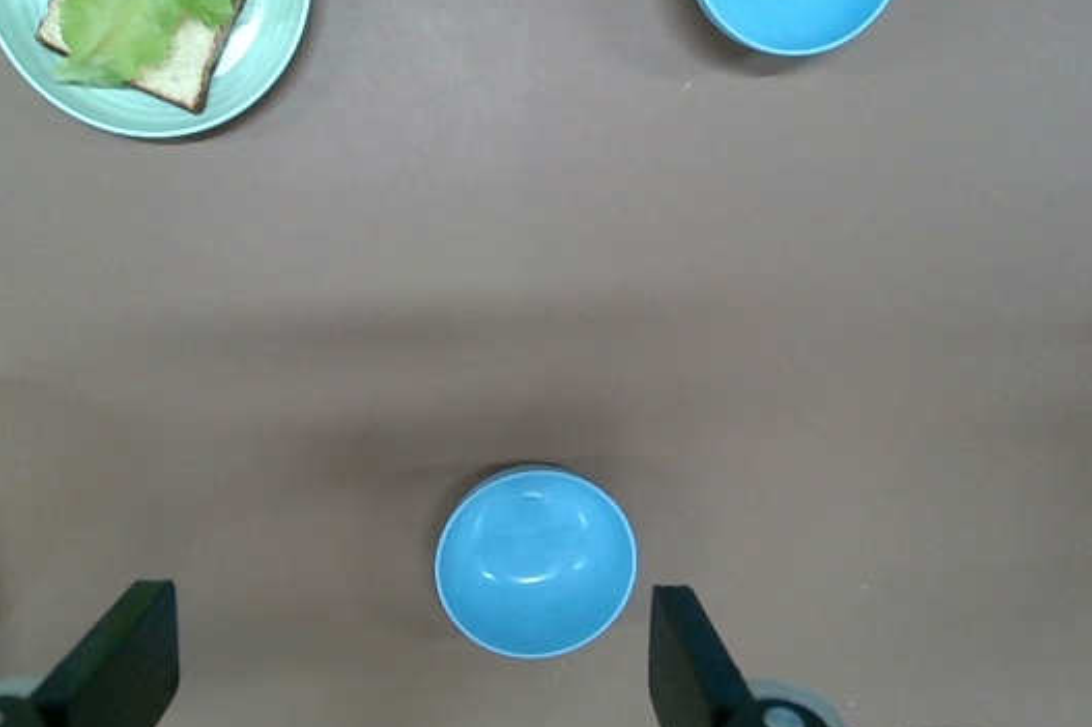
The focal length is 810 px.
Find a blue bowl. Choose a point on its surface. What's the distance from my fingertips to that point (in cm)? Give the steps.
Where the fingertips would meet: pixel (418, 602), depth ≈ 16.4 cm
Blue bowl: pixel (535, 562), depth ≈ 57.6 cm
Ahead = object depth - fingertip depth = 57.6 - 16.4 = 41.2 cm
Right of the fingertips ≈ 5.9 cm
Down from the fingertips ≈ 12.7 cm
Total distance = √(ahead² + right² + down²) = √(41.2² + 5.9² + 12.7²) = 43.5 cm
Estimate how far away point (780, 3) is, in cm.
52.0
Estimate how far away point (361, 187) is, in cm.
53.1
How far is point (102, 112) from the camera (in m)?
0.502
